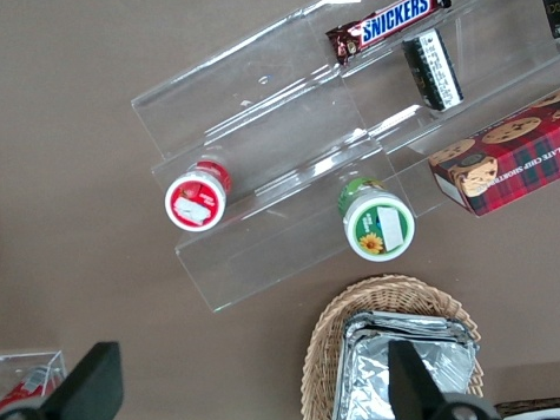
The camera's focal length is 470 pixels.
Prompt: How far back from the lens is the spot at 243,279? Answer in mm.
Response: About 536 mm.

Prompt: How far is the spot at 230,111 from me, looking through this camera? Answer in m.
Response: The depth is 0.560 m.

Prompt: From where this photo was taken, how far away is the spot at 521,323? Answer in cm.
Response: It's roughly 65.2 cm from the lens.

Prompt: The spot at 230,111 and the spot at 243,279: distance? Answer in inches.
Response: Just about 7.8 in.

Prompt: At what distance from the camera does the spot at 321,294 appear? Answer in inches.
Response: It's 25.0 in away.

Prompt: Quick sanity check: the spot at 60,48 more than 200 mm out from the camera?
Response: Yes

